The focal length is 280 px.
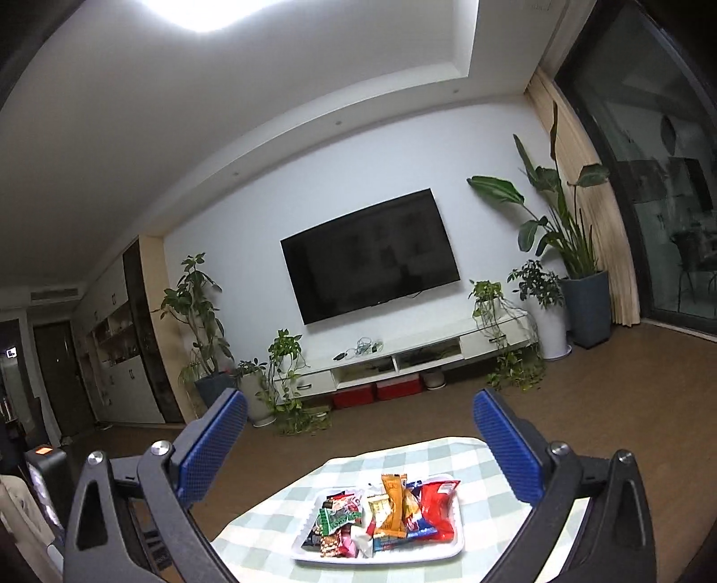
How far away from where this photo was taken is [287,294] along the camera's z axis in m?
2.365

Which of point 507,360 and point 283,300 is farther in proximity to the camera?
point 283,300

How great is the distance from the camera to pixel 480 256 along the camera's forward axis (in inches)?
79.45

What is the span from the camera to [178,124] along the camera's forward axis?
5.163 ft

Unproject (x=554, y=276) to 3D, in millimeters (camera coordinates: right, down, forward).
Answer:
(1403, -246, 1609)

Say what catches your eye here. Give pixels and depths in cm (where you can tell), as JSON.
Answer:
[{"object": "snacks", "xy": [390, 516], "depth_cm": 32.1}, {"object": "green packet", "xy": [339, 520], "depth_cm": 35.3}, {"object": "low white cabinet", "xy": [430, 345], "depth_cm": 199.6}, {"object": "round desk", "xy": [278, 507], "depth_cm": 46.7}, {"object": "glass door", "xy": [663, 157]}, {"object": "shallow white tray", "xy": [442, 550]}]

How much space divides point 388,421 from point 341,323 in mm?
910

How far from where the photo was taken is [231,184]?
238.7 cm

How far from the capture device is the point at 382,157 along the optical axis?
2103mm

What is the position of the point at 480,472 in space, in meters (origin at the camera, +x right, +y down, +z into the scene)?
(0.234, 0.312, 0.426)

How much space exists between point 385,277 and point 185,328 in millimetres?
2226

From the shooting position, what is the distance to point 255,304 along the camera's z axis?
243.6 cm

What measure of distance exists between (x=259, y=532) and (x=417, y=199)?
2.210 metres

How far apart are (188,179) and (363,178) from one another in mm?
1797

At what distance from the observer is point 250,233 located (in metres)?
2.412

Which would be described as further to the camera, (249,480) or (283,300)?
(283,300)

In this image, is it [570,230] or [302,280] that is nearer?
[570,230]

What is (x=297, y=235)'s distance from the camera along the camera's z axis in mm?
2251
